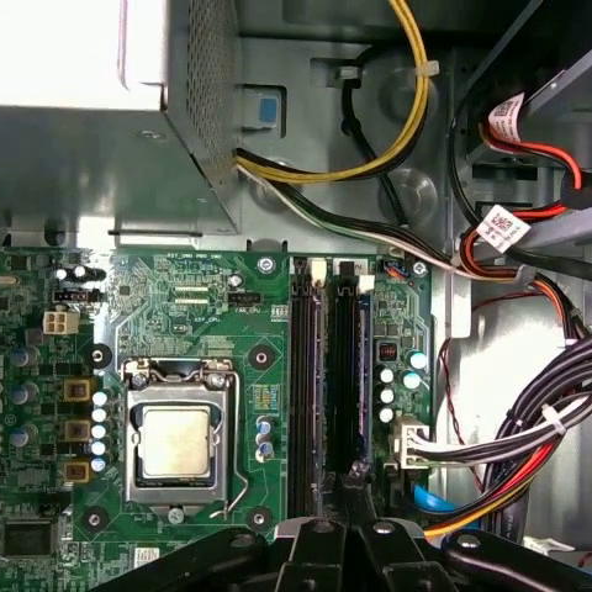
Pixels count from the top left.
If you had to point to where the silver square processor socket is, would you point left or right of centre?
left

If an object at the centre and the silver square processor socket were listed from right to left, would the silver square processor socket be listed before or after the centre object?
after

